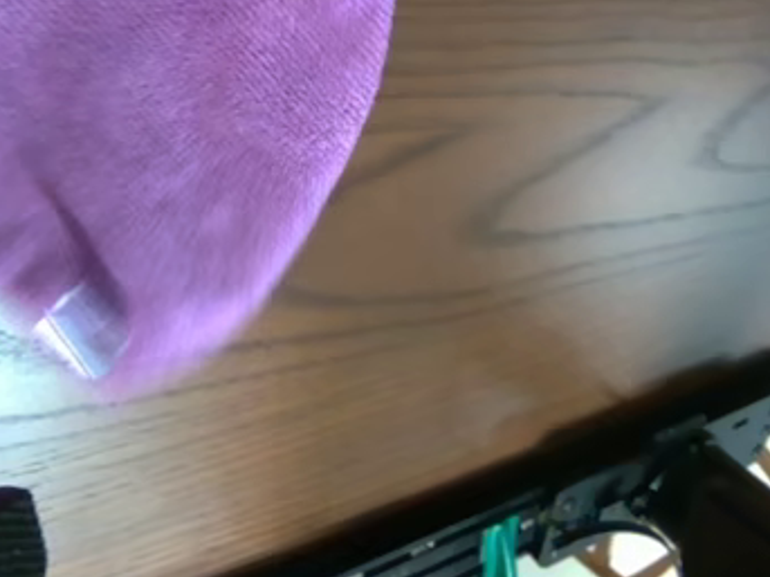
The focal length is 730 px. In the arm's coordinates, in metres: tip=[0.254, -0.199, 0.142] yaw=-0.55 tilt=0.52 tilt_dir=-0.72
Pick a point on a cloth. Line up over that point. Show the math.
Cloth: pixel (57, 41)
Going straight down, the gripper lands at: (87, 135)
Gap right in the picture ≈ -0.004 m
Gap up in the picture ≈ 0.027 m
Picture right, in the arm's axes = (cos(yaw), sin(yaw)) = (cos(-0.55), sin(-0.55)) = (0.853, -0.523)
Picture up, in the arm's axes = (-sin(yaw), cos(yaw)) = (0.523, 0.853)
Move = gap right · picture right + gap up · picture up = -0.004 · (0.853, -0.523) + 0.027 · (0.523, 0.853) = (0.011, 0.025) m
New position = tip + move = (0.254, -0.199) + (0.011, 0.025) = (0.265, -0.174) m
Distance to move = √(0.011² + 0.025²) = 0.027 m
Already lined up (within 0.02 m)? 0.027 ≥ 0.02, so no
